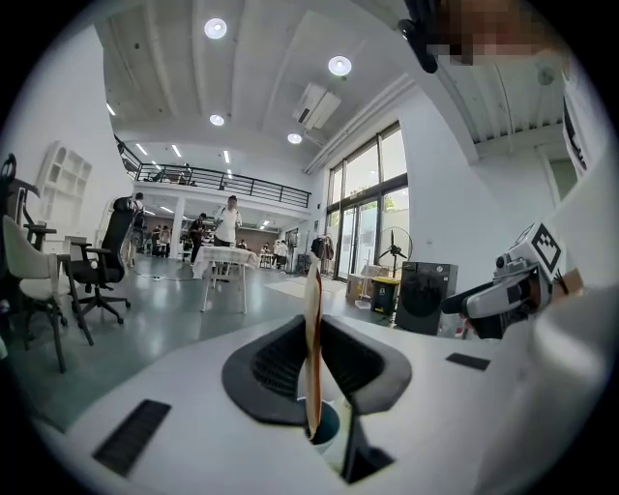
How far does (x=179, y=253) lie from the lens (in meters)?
4.380

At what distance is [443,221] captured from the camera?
1762 millimetres

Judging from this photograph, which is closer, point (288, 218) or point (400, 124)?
point (400, 124)

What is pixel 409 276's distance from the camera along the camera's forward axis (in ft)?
5.047

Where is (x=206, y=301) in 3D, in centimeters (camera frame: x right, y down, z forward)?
(-137.2, 72.6, 165.7)

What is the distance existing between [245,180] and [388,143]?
207.32 inches

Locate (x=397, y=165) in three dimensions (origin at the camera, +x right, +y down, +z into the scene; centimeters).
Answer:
(210.9, -193.6, 290.7)

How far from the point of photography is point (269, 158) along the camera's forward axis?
5595mm

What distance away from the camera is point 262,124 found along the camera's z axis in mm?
4696

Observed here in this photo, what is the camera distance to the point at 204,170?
4.627 meters

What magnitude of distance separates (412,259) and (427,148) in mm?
2055

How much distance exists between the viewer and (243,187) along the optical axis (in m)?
5.408

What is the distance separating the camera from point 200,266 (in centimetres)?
131.3

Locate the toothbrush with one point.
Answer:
(311,319)

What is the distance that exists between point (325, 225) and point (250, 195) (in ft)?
10.105

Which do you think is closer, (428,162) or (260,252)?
(428,162)

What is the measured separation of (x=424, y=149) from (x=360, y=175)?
7.285 feet

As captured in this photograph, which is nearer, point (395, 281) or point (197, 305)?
point (197, 305)
